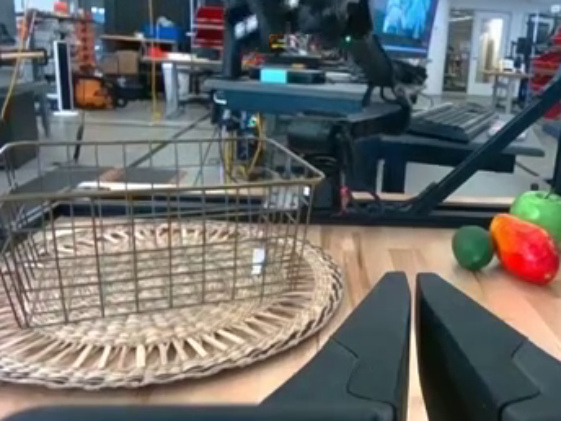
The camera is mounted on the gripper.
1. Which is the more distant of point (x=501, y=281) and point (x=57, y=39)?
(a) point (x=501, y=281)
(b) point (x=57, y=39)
b
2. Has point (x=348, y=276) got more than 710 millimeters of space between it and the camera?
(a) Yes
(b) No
b
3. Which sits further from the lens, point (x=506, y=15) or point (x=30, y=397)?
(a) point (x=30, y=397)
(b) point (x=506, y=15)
b
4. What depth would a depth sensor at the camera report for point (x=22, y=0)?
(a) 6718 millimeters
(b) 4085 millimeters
b
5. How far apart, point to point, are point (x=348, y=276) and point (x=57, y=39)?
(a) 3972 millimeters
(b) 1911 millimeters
a
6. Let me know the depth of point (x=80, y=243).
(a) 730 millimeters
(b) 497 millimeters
b
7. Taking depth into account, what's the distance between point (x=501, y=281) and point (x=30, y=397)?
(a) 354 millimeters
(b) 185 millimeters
a
